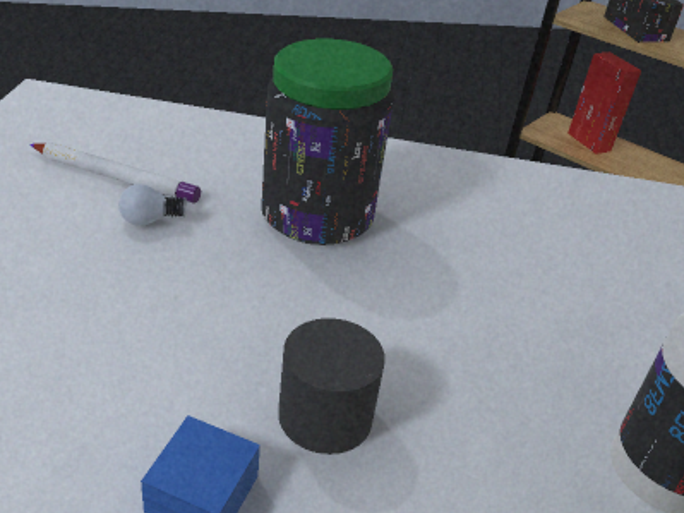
1. What is the distance between the camera and pixel (342, 83)? Measure in cm.
45.0
2. Estimate depth: the marker @ (119, 170). Measure in cm.
54.6
3. Please tell me the depth of the jar @ (324, 139) as seen from the camera. Measure in cm.
46.2
4. whats closer to the camera pixel (660, 64) or the cylinder @ (330, 385)
cylinder @ (330, 385)
5. is pixel (86, 352) further away than 88 centimeters from cam
(Y/N)
N
